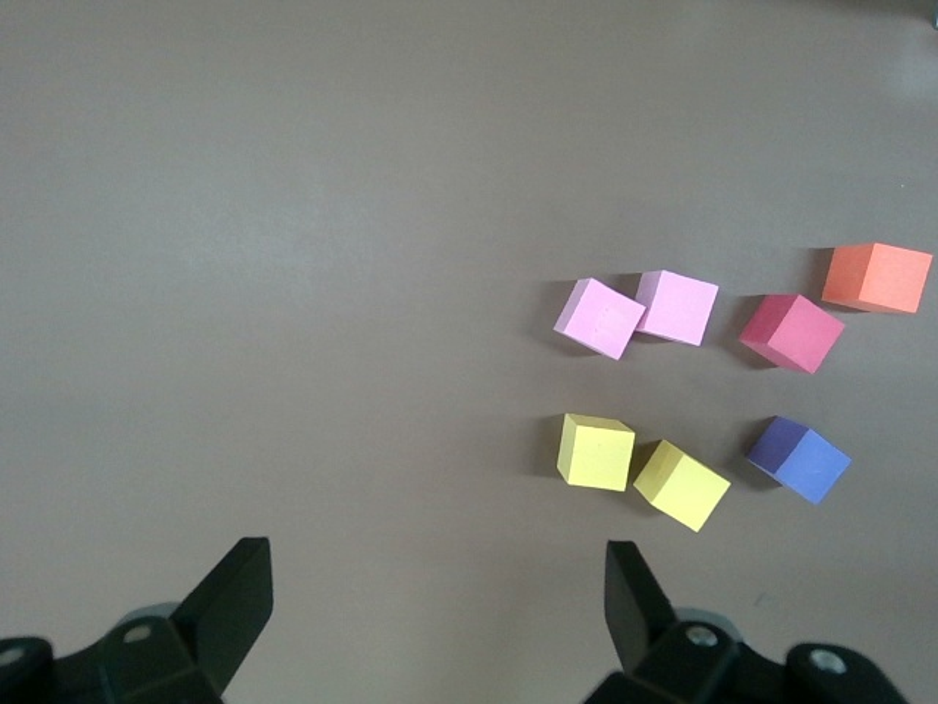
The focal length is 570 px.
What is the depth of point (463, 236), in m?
0.609
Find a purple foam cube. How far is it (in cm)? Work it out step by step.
Position in the image: (679, 301)
Edge pixels: (637, 296), (709, 316)
Size in pixels = √((709 - 637)² + (316 - 296)²) = 75 px
Physical size ≈ 7.4 cm
Depth = focal length × physical size / size in pixels = 570 × 7.4 / 75 = 56.2 cm
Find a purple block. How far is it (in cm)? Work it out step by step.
Position in the image: (789, 451)
Edge pixels: (779, 483), (817, 433)
Size in pixels = √((817 - 779)² + (483 - 433)²) = 63 px
Physical size ≈ 6.5 cm
Depth = focal length × physical size / size in pixels = 570 × 6.5 / 63 = 58.8 cm
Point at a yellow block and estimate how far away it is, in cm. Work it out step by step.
Position in the image: (682, 487)
Edge pixels: (664, 510), (697, 460)
Size in pixels = √((697 - 664)² + (510 - 460)²) = 60 px
Physical size ≈ 6.2 cm
Depth = focal length × physical size / size in pixels = 570 × 6.2 / 60 = 58.9 cm
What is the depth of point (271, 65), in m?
0.584
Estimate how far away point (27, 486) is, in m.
0.623
